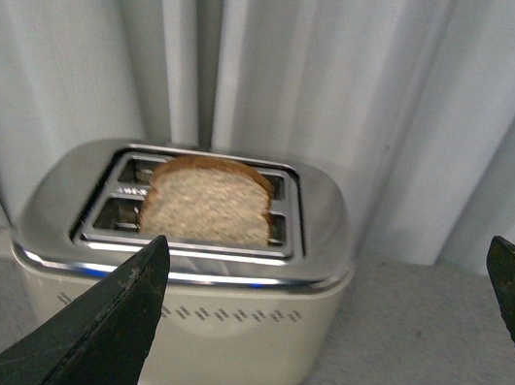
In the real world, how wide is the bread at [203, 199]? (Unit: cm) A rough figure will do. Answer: 6
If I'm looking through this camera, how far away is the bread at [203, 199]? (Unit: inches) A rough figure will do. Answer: 11
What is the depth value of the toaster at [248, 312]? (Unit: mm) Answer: 275
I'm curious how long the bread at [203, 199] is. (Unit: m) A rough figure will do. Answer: 0.09
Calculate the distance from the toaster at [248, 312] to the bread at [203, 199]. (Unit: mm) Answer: 89
